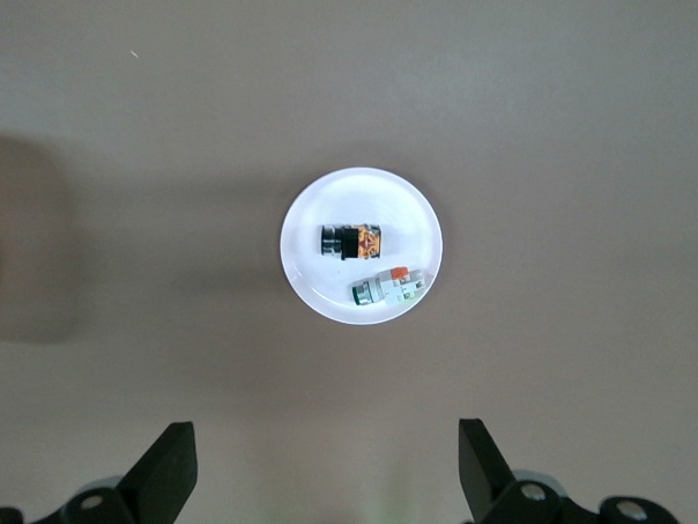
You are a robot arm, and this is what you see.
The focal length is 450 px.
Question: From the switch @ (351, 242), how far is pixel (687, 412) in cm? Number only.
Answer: 50.2

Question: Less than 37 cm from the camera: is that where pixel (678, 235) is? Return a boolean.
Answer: False

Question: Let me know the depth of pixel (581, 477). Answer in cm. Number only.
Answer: 61.1

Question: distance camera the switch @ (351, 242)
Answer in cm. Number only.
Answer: 49.9

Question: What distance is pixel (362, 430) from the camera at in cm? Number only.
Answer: 59.9

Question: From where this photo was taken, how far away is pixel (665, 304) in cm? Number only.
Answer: 53.6

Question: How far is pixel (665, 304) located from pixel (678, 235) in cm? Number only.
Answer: 8.7

